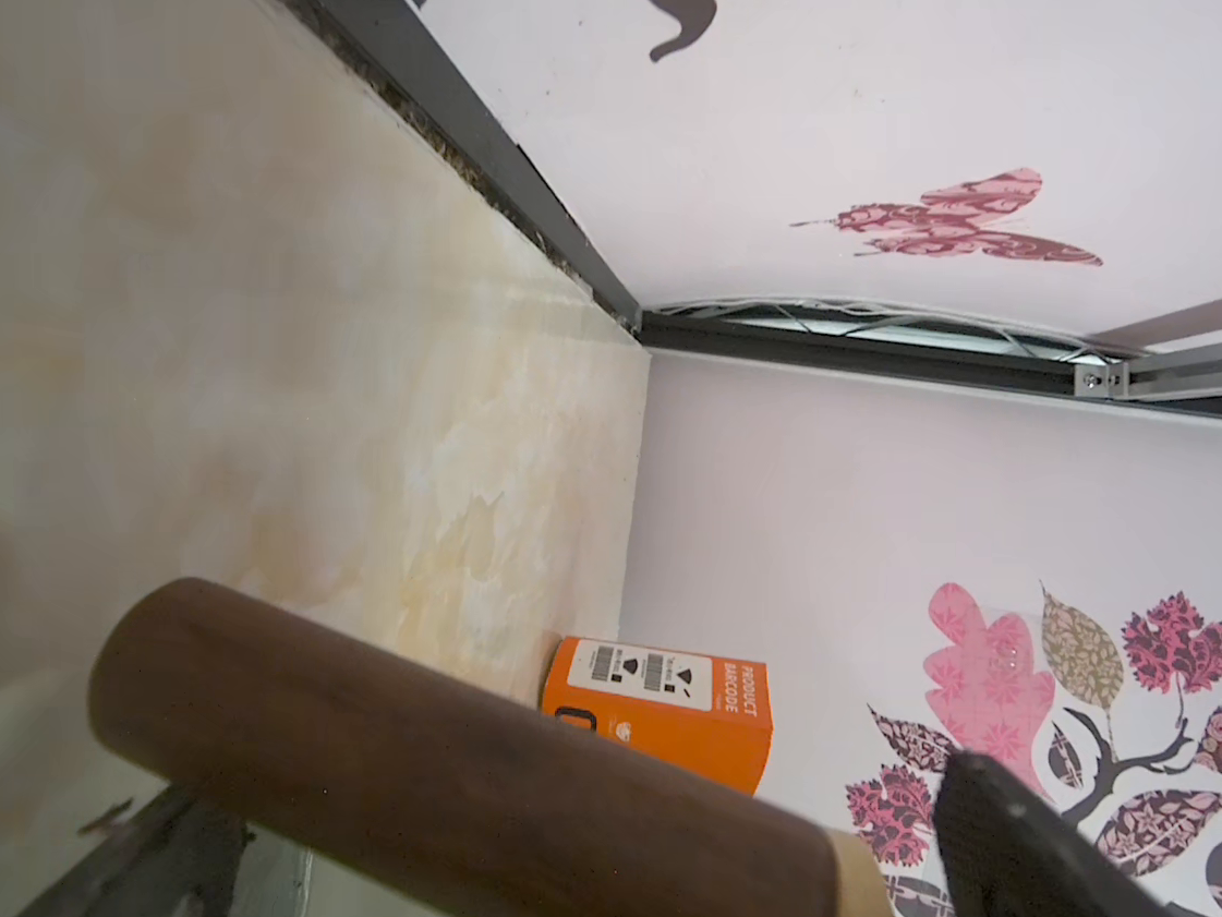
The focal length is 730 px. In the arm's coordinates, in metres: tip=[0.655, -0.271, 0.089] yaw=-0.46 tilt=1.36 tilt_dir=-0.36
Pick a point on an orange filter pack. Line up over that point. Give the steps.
Orange filter pack: pixel (685, 707)
Spot straight below the gripper: (143, 728)
Offset right in the image ≈ 0.227 m
Offset up in the image ≈ -0.191 m, after correcting for the viewing angle (in raw pixels, the point is above the landing spot)
Image right, in the arm's axes = (cos(yaw), sin(yaw)) = (cos(-0.46), sin(-0.46)) = (0.896, -0.444)
Image up, in the arm's axes = (-sin(yaw), cos(yaw)) = (0.444, 0.896)
Move = offset right × image right + offset up × image up = 0.227 × (0.896, -0.444) + (-0.191) × (0.444, 0.896) = (0.119, -0.272) m
Goal = tip + move = (0.655, -0.271) + (0.119, -0.272) = (0.774, -0.543) m
Distance to move = √(0.119² + (-0.272)²) = 0.297 m
Lined up already (within 0.02 m)? 0.297 ≥ 0.02, so no
